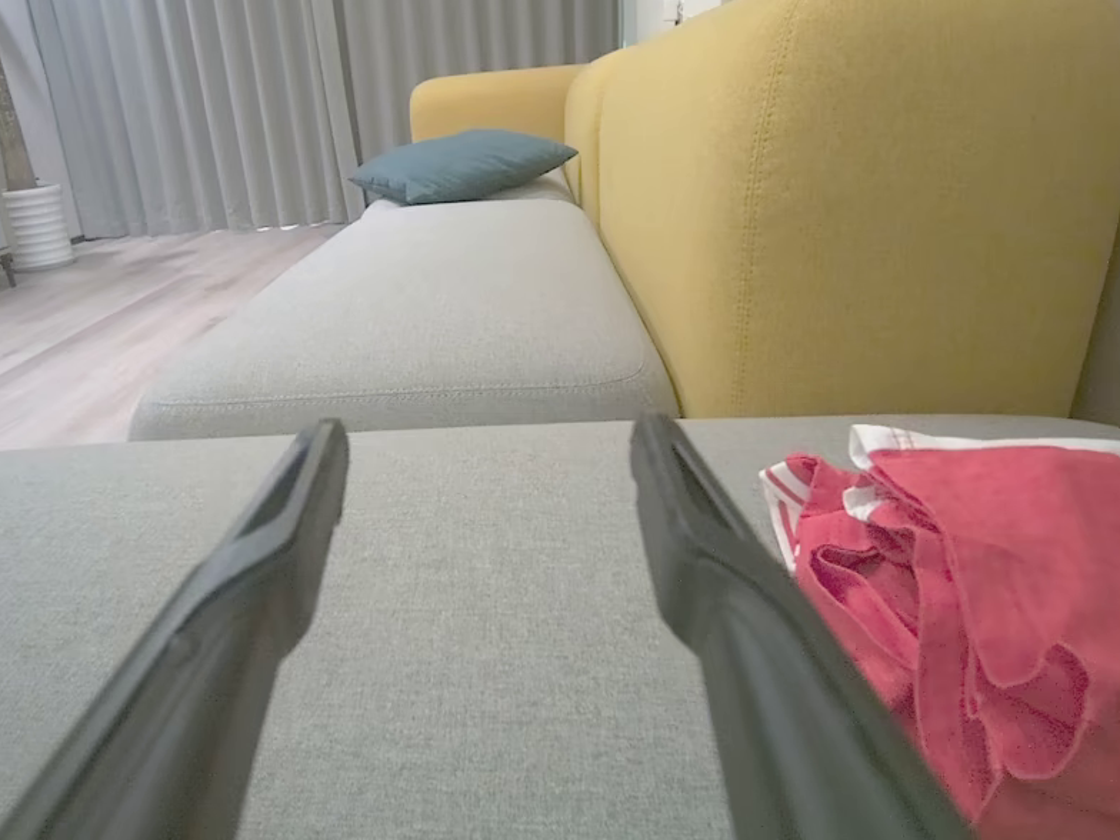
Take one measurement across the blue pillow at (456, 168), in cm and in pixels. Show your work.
Actual size ≈ 52.9 cm
Edge pixels: (364, 189), (563, 144)
Size in the image = √((563 - 364)² + (189 - 144)²) = 204 px
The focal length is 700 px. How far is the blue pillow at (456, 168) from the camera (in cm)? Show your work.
Distance from the camera = focal length · actual size / size in the image = 700 · 52.9 / 204 = 181.5 cm
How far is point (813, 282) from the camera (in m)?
0.548
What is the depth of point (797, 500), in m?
0.322
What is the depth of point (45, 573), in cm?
35.2
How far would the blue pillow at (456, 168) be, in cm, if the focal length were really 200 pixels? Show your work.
Distance from the camera = focal length · actual size / size in the image = 200 · 52.9 / 204 = 51.9 cm
